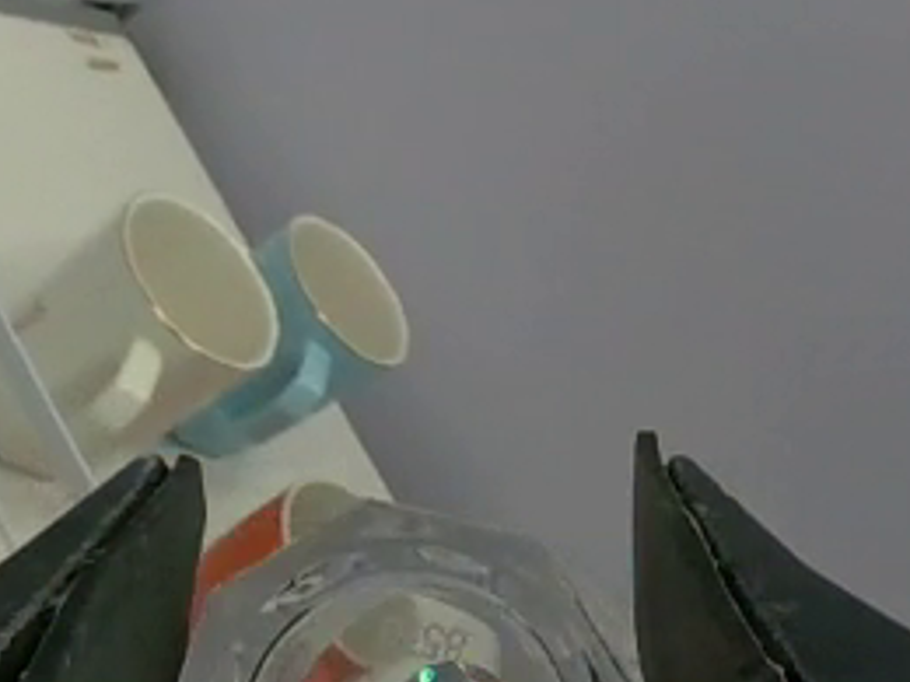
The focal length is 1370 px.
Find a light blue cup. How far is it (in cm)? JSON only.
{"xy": [344, 330], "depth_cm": 65.1}
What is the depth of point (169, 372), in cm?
52.1
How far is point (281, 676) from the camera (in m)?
0.13
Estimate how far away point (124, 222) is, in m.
0.52
